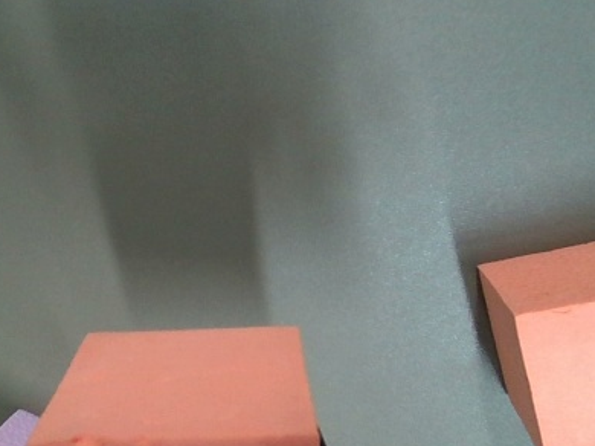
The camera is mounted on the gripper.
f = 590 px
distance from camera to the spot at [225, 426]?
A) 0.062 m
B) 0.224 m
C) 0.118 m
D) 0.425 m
C
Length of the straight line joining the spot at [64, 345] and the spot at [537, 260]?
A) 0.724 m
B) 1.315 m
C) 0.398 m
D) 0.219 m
D
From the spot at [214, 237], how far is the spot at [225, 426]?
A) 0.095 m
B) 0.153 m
B
